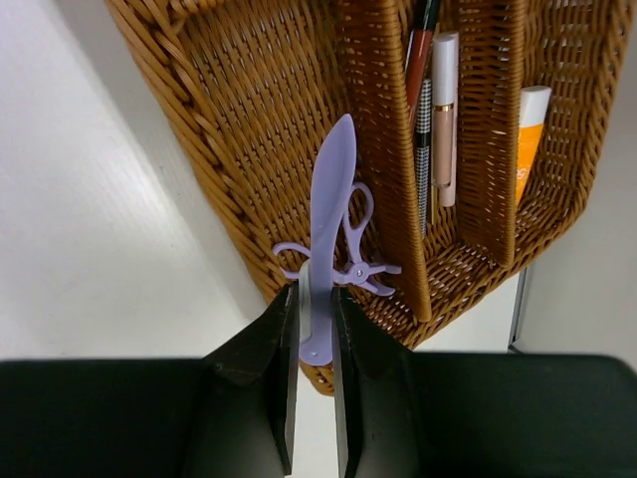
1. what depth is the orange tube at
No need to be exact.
~32 cm.
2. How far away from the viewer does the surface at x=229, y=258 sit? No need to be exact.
~26 cm.
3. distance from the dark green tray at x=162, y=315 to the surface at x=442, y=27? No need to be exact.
Can't see any dark green tray.
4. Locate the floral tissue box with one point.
Not in frame.
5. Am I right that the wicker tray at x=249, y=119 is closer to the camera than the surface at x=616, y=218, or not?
Yes.
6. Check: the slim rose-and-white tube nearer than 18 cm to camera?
No.
